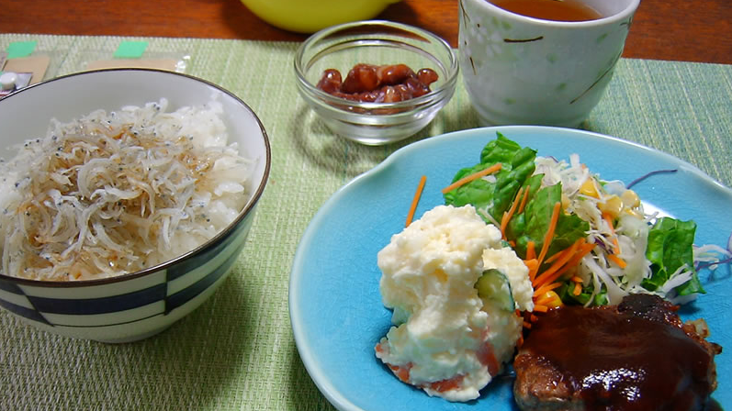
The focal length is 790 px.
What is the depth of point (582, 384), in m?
0.255
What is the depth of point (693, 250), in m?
0.306
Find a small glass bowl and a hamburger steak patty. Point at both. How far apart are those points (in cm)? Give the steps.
Small glass bowl: at (376, 53), depth ≈ 43.0 cm
Hamburger steak patty: at (613, 374), depth ≈ 25.6 cm
Difference in the image plane ≈ 17.0 cm
Depth difference = 43.0 - 25.6 = 17.4 cm
Straight-line distance = √(difference in the image plane² + depth difference²) = √(17.0² + 17.4²) = 24.3 cm
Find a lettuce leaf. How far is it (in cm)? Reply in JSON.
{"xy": [503, 182], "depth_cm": 31.7}
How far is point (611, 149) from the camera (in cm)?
34.2
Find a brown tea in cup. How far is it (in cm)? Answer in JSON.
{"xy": [545, 6], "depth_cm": 37.6}
